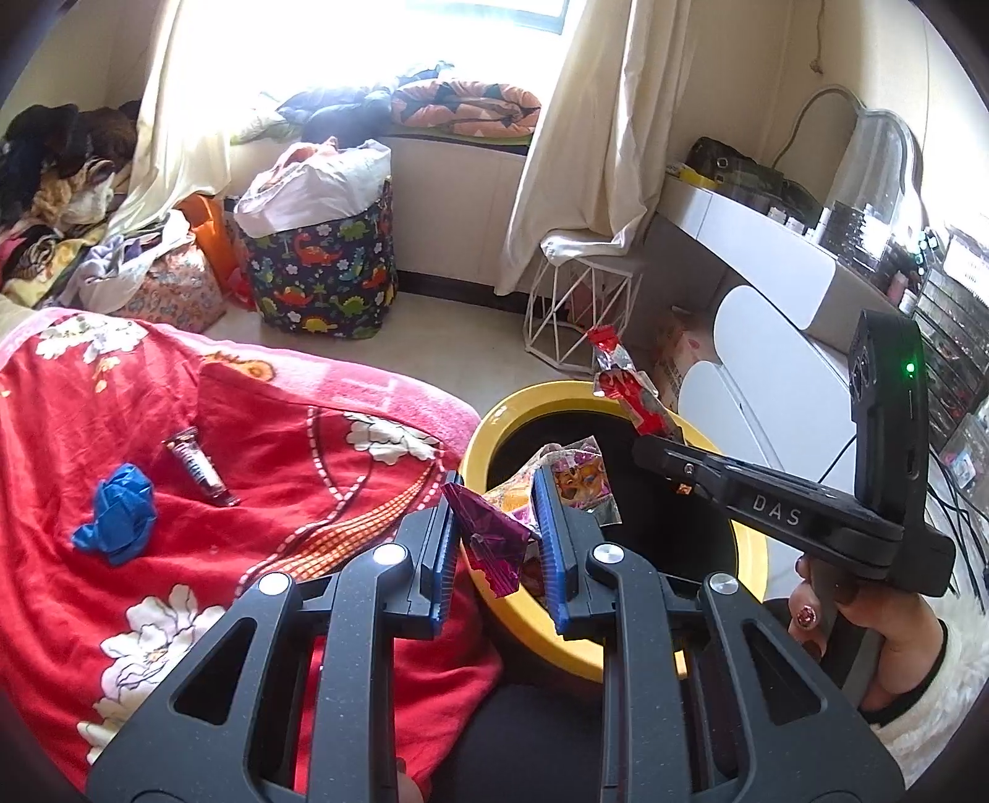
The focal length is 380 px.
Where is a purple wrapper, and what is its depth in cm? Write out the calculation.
Location: (496, 539)
Opposite edges: (466, 543), (521, 523)
Size in the image = √((521 - 466)² + (543 - 523)²) = 59 px
Physical size ≈ 1.6 cm
Depth = focal length · physical size / size in the image = 380 · 1.6 / 59 = 10.3 cm
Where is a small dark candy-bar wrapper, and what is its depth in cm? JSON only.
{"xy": [183, 444], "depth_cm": 21.2}
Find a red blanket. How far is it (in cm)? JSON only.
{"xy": [324, 475], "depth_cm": 25.1}
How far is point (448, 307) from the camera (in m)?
1.486
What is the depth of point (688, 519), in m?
0.330
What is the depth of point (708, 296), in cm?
133.6
